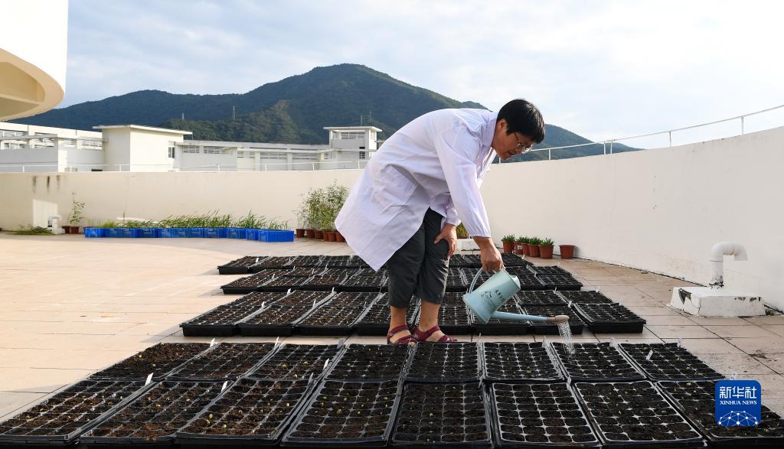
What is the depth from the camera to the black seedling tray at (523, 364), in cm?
274.4
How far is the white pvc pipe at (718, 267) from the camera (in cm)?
427.0
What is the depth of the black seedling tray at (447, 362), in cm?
272.1
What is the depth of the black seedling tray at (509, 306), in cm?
360.2
